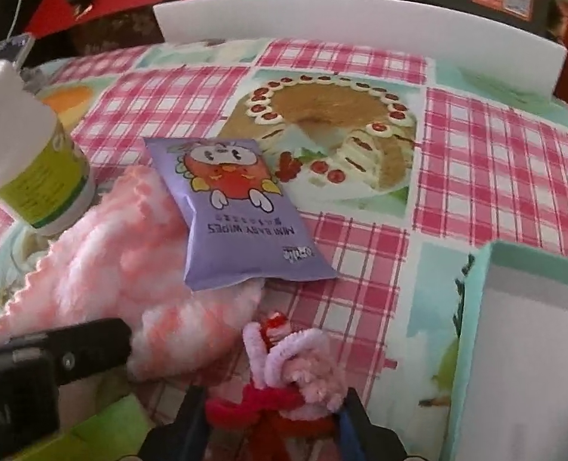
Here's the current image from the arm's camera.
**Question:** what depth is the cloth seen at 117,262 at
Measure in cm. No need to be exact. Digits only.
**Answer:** 14

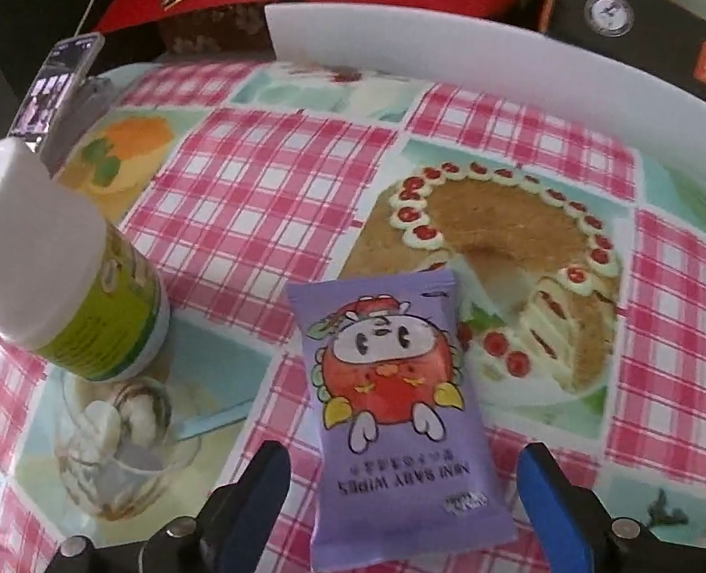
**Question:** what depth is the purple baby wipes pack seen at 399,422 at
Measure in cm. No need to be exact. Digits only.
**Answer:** 11

